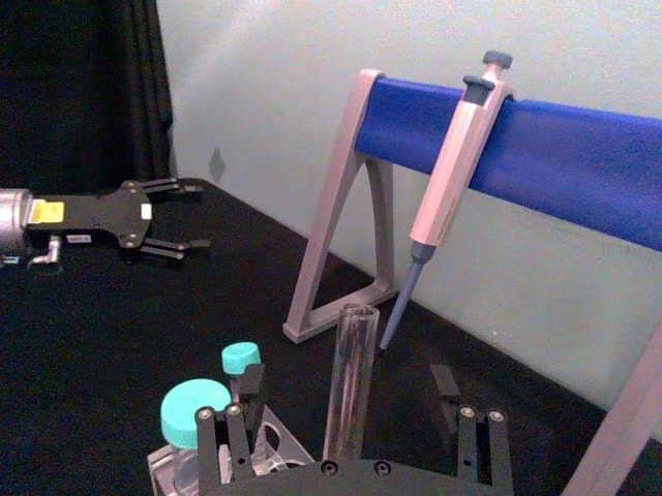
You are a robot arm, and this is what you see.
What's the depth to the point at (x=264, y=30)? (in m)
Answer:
0.620 meters
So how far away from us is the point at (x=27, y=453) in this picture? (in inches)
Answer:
11.9 inches
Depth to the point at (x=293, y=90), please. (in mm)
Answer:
610 millimeters
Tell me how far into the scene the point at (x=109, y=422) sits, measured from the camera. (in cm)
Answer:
33.1 centimeters
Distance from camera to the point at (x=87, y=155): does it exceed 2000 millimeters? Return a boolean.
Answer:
false
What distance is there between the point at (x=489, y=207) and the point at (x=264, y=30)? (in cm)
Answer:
44.1 centimeters
